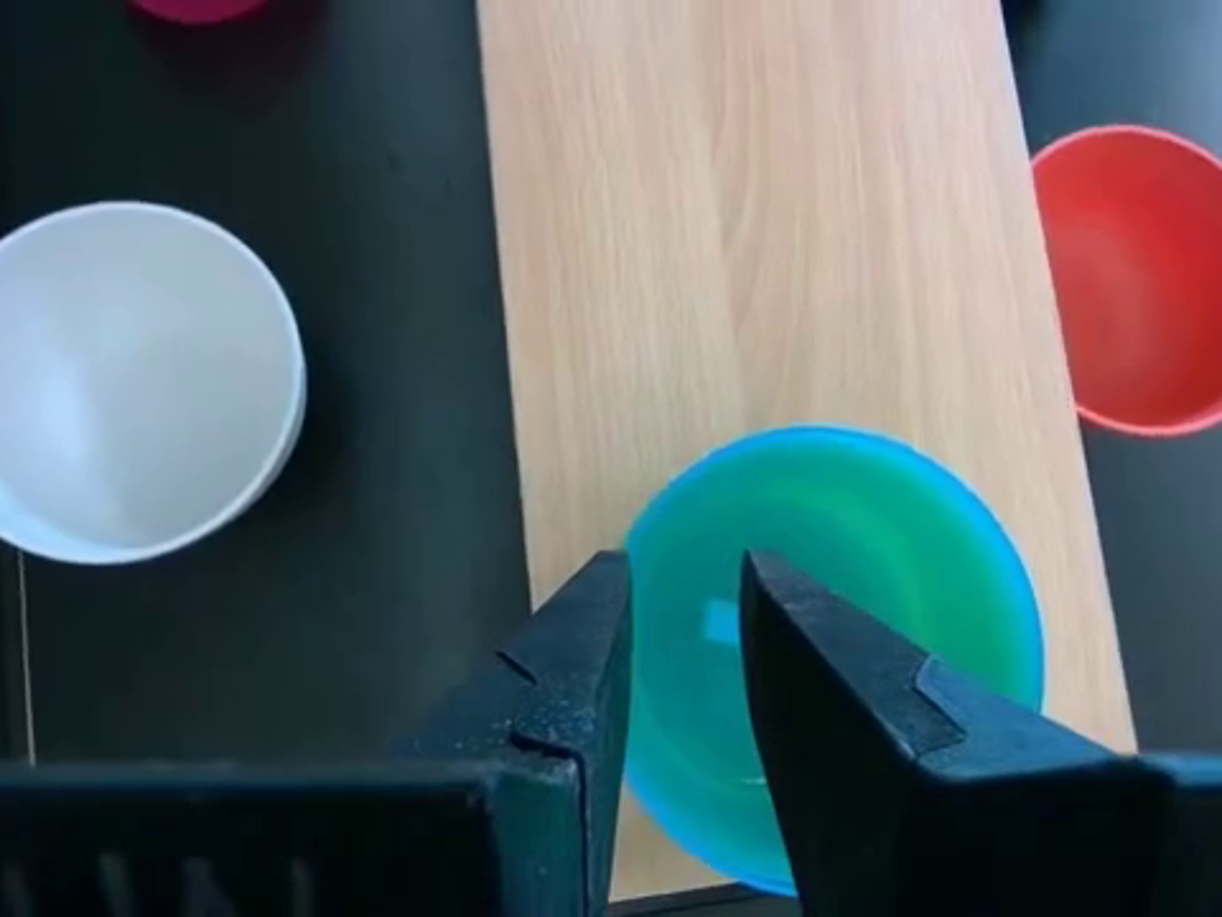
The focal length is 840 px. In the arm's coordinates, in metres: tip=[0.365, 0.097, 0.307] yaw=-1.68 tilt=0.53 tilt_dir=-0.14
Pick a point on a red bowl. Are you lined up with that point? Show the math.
Red bowl: at (1164, 240)
Spot straight below the gripper: (637, 608)
Gap right in the image ≈ 0.274 m
Gap up in the image ≈ 0.187 m
Image right, in the arm's axes = (cos(yaw), sin(yaw)) = (cos(-1.68), sin(-1.68)) = (-0.109, -0.994)
Image up, in the arm's axes = (-sin(yaw), cos(yaw)) = (0.994, -0.109)
Move = gap right × image right + gap up × image up = 0.274 × (-0.109, -0.994) + 0.187 × (0.994, -0.109) = (0.156, -0.293) m
New position = tip + move = (0.365, 0.097) + (0.156, -0.293) = (0.521, -0.196) m
Length of the move = √(0.156² + (-0.293)²) = 0.332 m
Lined up (within 0.02 m)? 0.332 ≥ 0.02, so no
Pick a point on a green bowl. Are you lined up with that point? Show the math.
Green bowl: at (823, 495)
Spot straight below the gripper: (637, 608)
Gap right in the image ≈ 0.047 m
Gap up in the image ≈ 0.031 m
Image right, in the arm's axes = (cos(yaw), sin(yaw)) = (cos(-1.68), sin(-1.68)) = (-0.109, -0.994)
Image up, in the arm's axes = (-sin(yaw), cos(yaw)) = (0.994, -0.109)
Move = gap right × image right + gap up × image up = 0.047 × (-0.109, -0.994) + 0.031 × (0.994, -0.109) = (0.026, -0.050) m
New position = tip + move = (0.365, 0.097) + (0.026, -0.050) = (0.391, 0.047) m
Length of the move = √(0.026² + (-0.050)²) = 0.056 m
Lined up (within 0.02 m)? 0.056 ≥ 0.02, so no
